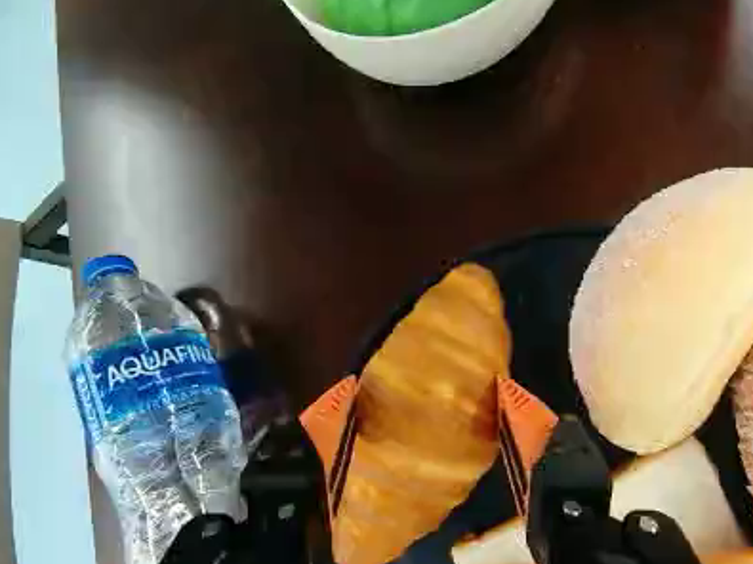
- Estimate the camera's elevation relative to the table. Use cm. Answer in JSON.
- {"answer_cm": 22.8}
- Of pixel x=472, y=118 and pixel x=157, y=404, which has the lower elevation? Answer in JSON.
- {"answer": "pixel x=472, y=118"}
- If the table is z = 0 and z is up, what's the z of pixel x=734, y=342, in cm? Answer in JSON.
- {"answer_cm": 5.4}
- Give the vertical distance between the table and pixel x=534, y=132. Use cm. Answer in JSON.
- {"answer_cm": 0.0}
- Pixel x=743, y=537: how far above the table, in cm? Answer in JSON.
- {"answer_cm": 2.9}
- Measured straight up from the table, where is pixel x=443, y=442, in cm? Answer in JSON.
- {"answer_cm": 4.4}
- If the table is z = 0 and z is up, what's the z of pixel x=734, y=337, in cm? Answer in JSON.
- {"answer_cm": 5.4}
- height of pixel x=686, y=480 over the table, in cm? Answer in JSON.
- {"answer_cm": 2.7}
